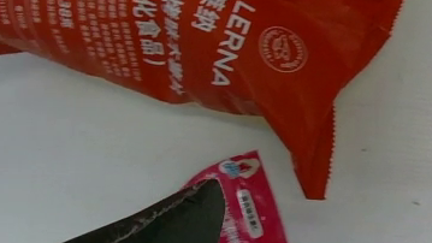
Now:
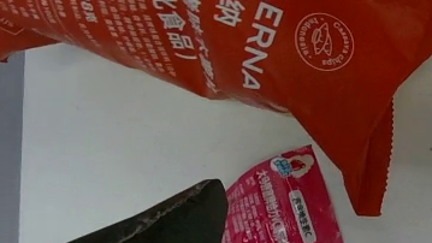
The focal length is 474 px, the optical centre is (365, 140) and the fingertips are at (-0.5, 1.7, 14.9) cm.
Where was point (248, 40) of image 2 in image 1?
[221, 43]
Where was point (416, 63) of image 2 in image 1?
[354, 71]
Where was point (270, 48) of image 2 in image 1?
[239, 51]
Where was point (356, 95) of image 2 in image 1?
[308, 94]
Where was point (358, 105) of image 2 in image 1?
[309, 101]
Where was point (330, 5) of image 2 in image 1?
[287, 21]
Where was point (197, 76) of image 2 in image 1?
[162, 80]
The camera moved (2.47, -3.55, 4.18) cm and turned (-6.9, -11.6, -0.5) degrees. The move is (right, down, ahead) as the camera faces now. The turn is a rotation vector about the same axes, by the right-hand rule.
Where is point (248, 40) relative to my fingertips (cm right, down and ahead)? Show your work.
Match in image 1: (221, 43)
Lens distortion: small
With the camera's turn undone = (221, 43) rotated by (6.9, 11.6, 0.5) degrees = (319, -14)
Disparity in x = 319 - 248 = 71 px
Pixels from centre = 319 - 365 = -46 px
Depth = (focal length * move right - pixels from centre * move ahead) / disparity = (474 * 2.47 - (-46) * 4.18) / 71 = (1170.78 - (-192.28)) / 71 = 1363.06 / 71 = 19.2 cm
Right of the camera = (x - centre x) * depth / focal length = (248 - 365) * 19.2 / 474 = -4.7 cm
Down from the camera = (y - centre y) * depth / focal length = (40 - 140) * 19.2 / 474 = -4.1 cm
Offset = (right, down, depth) - fingertips = (-4.7, -4.1, 19.2) - (-0.5, 1.7, 14.9) = (-4.2, -5.8, 4.3) cm
Between the fingers? no
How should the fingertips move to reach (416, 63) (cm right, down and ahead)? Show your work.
Match in image 1: (354, 71)
Lens distortion: small
With the camera's turn undone = (354, 71) rotated by (6.9, 11.6, 0.5) degrees = (453, 10)
Disparity in y = 10 - 63 = -53 px
Pixels from centre = 10 - 140 = -130 px
Depth = (focal length * move down - pixels from centre * move ahead) / disparity = (474 * (-3.55) - (-130) * 4.18) / (-53) = (-1682.7 - (-543.4)) / (-53) = -1139.3 / (-53) = 21.5 cm
Right of the camera = (x - centre x) * depth / focal length = (416 - 365) * 21.5 / 474 = 2.3 cm
Down from the camera = (y - centre y) * depth / focal length = (63 - 140) * 21.5 / 474 = -3.5 cm
Offset = (right, down, depth) - fingertips = (2.3, -3.5, 21.5) - (-0.5, 1.7, 14.9) = (2.8, -5.2, 6.6) cm
Between the fingers? no
